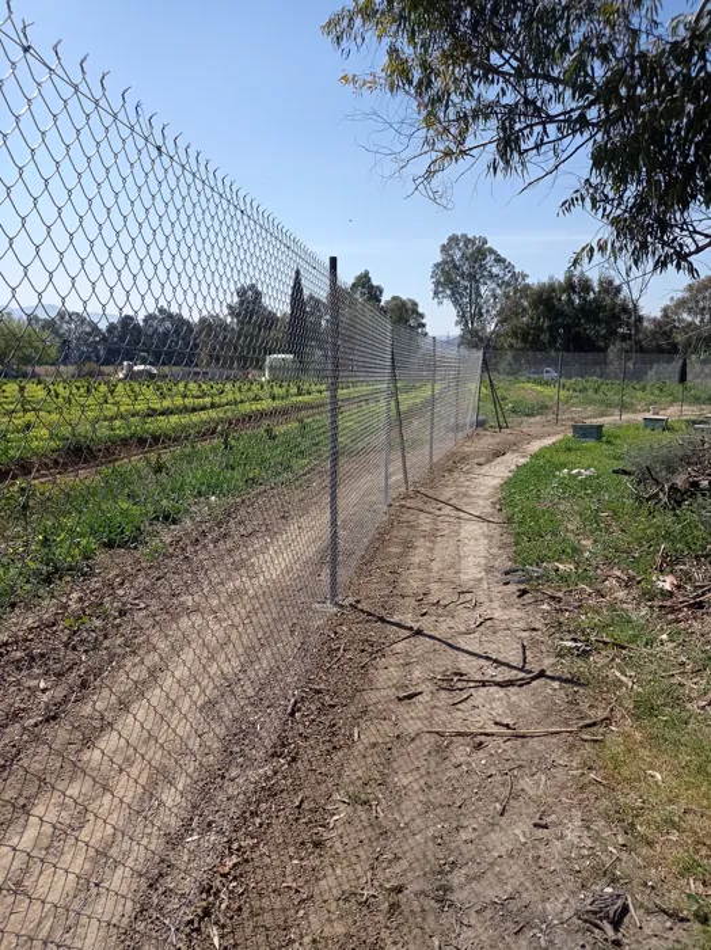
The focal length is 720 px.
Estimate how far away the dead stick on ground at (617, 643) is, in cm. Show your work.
Edge pixels: (593, 638), (635, 649)
True span ≈ 26.7 cm
Span in the image = √((635 − 593)² + (649 − 638)²) = 43 px
Depth = focal length × true span ÷ span in the image = 720 × 26.7 ÷ 43 = 447.1 cm
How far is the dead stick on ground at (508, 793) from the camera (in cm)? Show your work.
Edge pixels: (512, 775), (501, 817)
True span ≈ 17.6 cm
Span in the image = √((512 − 501)² + (817 − 775)²) = 43 px
Depth = focal length × true span ÷ span in the image = 720 × 17.6 ÷ 43 = 294.7 cm
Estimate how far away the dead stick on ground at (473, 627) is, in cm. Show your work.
Edge pixels: (457, 637), (493, 617)
True span ≈ 27.0 cm
Span in the image = √((493 − 457)² + (637 − 617)²) = 41 px
Depth = focal length × true span ÷ span in the image = 720 × 27.0 ÷ 41 = 474.1 cm
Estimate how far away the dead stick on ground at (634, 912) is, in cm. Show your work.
Edge pixels: (627, 895), (640, 929)
True span ≈ 11.9 cm
Span in the image = √((640 − 627)² + (929 − 895)²) = 36 px
Depth = focal length × true span ÷ span in the image = 720 × 11.9 ÷ 36 = 238.0 cm
